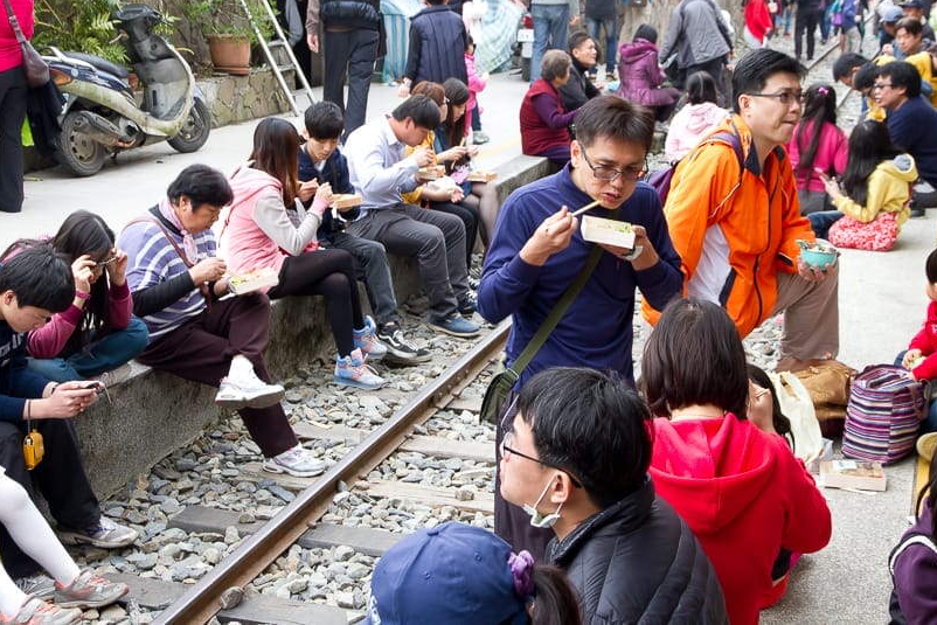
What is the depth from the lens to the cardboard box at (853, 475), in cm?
530.5
